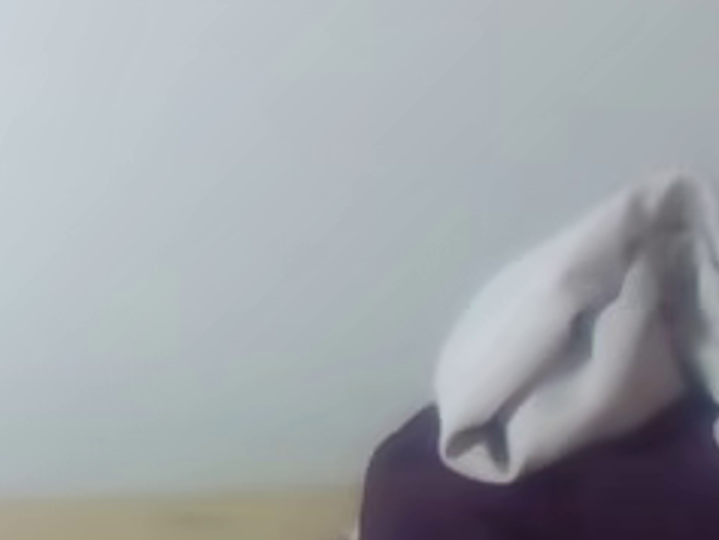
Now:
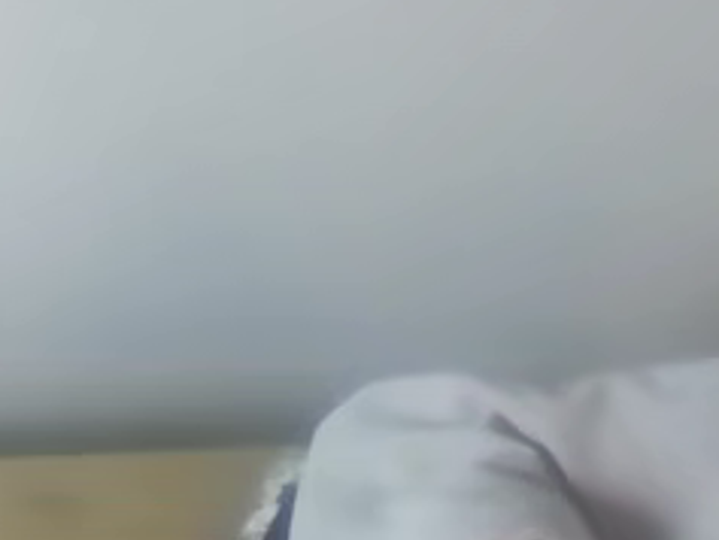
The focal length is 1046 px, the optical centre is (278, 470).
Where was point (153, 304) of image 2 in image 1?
[299, 381]
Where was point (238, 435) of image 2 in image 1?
hidden
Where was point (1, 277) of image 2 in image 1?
[145, 348]
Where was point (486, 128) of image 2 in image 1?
[608, 177]
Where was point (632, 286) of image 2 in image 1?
out of view
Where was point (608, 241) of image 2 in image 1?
out of view
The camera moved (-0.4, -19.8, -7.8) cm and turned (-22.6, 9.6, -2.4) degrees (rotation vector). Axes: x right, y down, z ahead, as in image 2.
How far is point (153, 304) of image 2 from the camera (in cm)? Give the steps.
Match in image 1: (299, 381)
Lens distortion: small
With the camera's turn undone = (299, 381) rotated by (22.6, -9.6, 2.4) degrees = (126, -81)
Shift in y = -81 - 304 = -385 px
Pixels from centre = -81 - 470 = -551 px
Depth = (focal length · move down - pixels from centre · move ahead) / shift = (1046 · (-19.8) - (-551) · (-7.8)) / (-385) = (-20710.8 - 4297.8) / (-385) = -25008.6 / (-385) = 65.0 cm
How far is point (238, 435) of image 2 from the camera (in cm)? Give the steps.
Match in image 1: hidden, so can't triangulate
Depth by eye ≈ 73.9 cm
